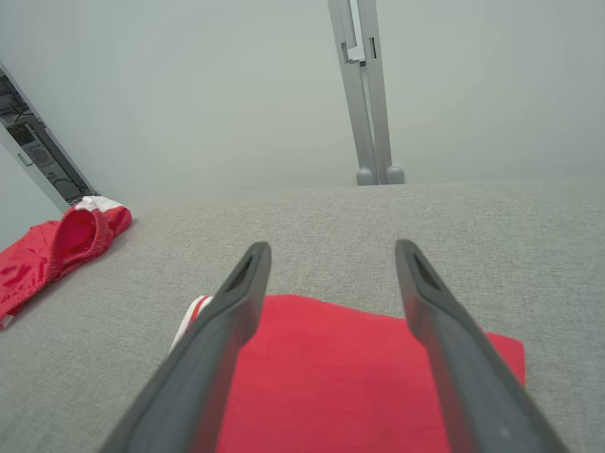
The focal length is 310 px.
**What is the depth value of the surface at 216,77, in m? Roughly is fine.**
0.71 meters

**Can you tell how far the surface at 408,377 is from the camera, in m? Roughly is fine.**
0.16 meters

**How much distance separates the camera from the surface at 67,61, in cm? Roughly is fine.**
83 centimeters

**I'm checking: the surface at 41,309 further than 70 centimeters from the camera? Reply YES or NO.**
NO

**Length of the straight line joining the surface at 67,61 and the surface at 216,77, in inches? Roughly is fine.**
18 inches

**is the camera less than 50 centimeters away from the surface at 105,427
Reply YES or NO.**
YES

